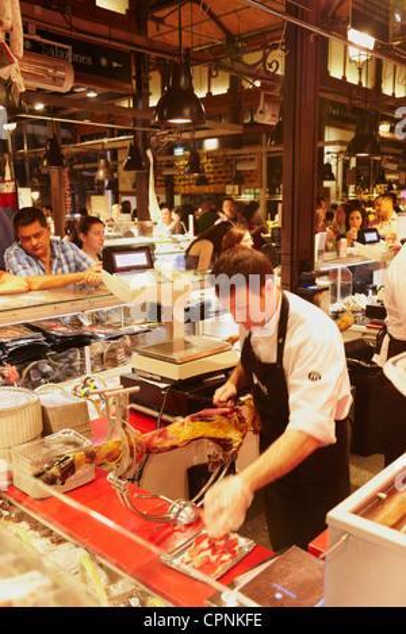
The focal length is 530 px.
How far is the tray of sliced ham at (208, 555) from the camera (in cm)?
152.4
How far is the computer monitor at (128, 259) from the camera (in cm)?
286.1
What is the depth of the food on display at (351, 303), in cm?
512.1
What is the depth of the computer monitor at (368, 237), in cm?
545.3
